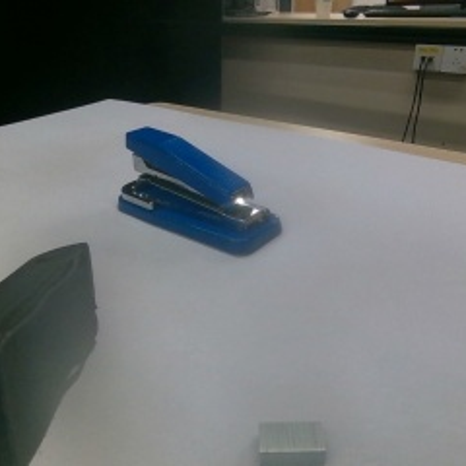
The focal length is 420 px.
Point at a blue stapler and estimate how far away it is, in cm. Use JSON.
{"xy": [189, 197], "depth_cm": 30.5}
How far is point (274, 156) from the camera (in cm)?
44.1
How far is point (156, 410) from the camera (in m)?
0.174
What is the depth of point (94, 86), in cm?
103.9
